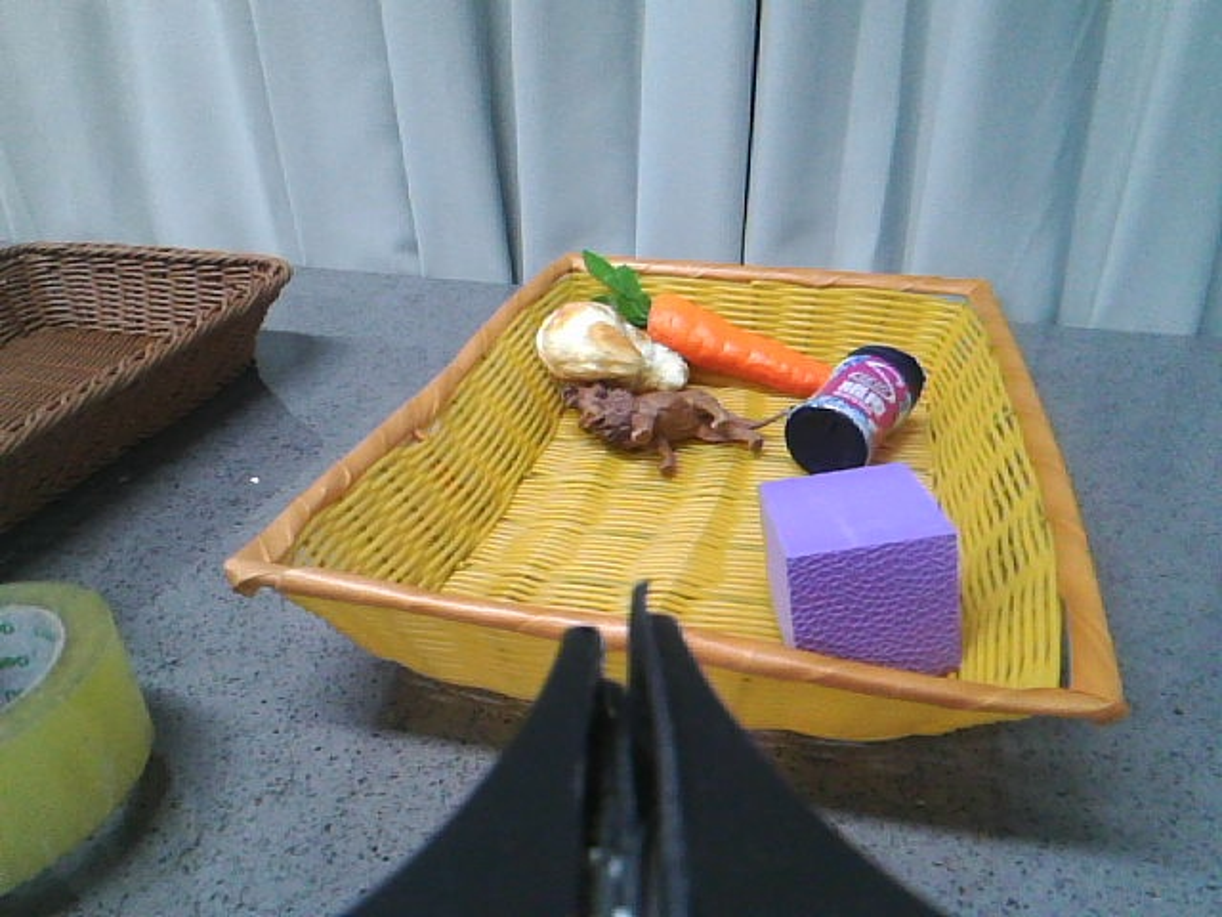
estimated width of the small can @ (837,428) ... 4.2 cm
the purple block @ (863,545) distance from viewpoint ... 32.9 cm
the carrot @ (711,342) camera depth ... 58.7 cm
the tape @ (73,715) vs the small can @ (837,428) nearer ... the tape
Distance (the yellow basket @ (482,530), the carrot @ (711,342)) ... 20.8 cm
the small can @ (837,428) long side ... 8.7 cm
